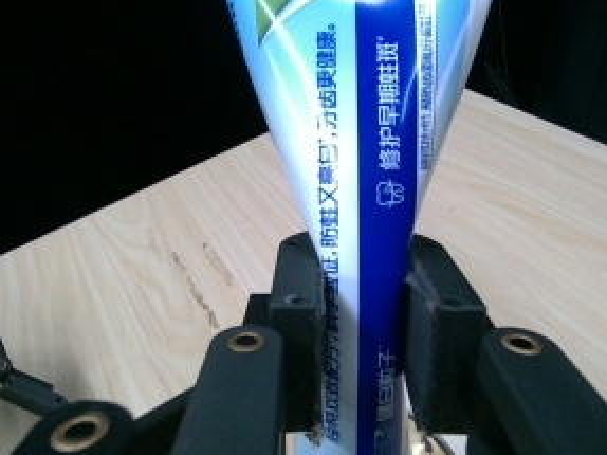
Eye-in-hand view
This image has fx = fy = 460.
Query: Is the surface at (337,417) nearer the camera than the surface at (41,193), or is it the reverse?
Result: the surface at (337,417)
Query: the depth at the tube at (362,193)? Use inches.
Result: 3.2 inches
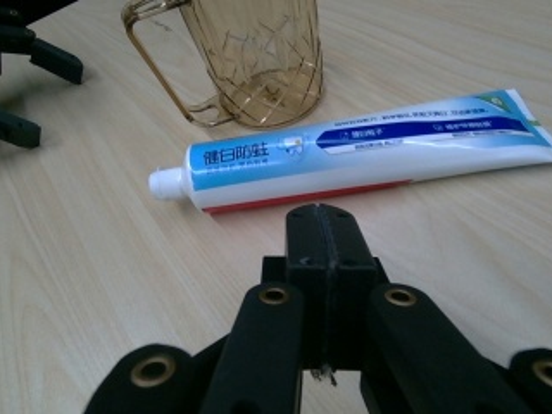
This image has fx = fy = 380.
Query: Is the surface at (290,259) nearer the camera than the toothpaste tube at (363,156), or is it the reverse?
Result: the surface at (290,259)
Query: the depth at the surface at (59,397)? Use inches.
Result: 6.6 inches
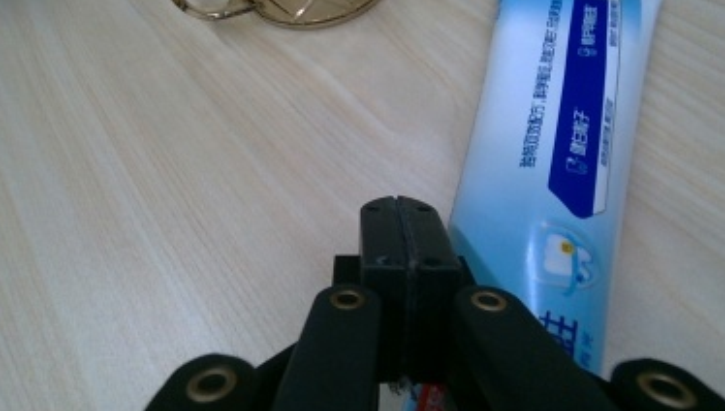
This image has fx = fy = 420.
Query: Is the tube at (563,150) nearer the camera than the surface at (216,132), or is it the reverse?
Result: the tube at (563,150)
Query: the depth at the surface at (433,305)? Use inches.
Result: 3.0 inches
